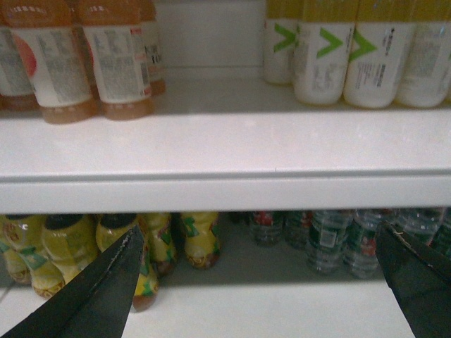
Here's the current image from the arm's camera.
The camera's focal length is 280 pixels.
Fingertips to the bottle at (x=111, y=21), what's the distance? Give it in cm. No need to be exact. Say it as you would aloud. Answer: thirty-two centimetres
